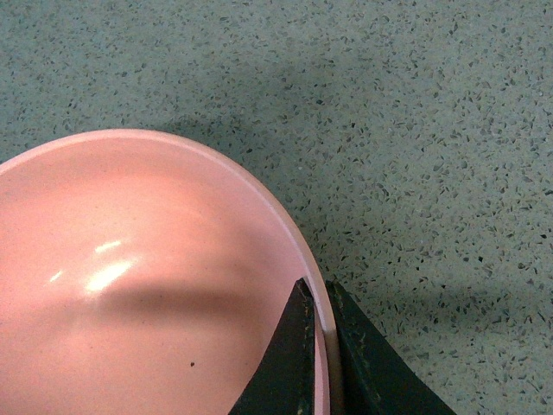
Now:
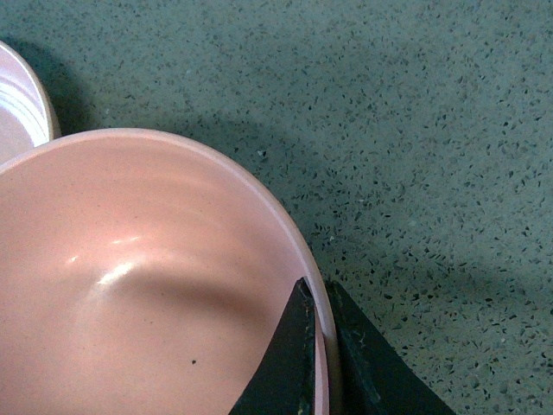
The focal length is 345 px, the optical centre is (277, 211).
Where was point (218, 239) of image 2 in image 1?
moved
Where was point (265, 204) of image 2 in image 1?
moved
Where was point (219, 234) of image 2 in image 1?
moved
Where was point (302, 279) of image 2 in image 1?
on the gripper
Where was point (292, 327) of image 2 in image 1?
on the gripper
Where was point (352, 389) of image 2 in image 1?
on the gripper
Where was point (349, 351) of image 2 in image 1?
on the gripper
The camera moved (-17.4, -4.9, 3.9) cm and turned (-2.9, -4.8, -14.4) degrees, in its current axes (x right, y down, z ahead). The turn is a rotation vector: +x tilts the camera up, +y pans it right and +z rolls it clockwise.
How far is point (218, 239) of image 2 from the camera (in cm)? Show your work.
Same point in image 1: it moved, so can't triangulate
Depth ≈ 12.7 cm
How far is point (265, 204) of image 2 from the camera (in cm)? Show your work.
Same point in image 1: it moved, so can't triangulate
Depth ≈ 8.8 cm
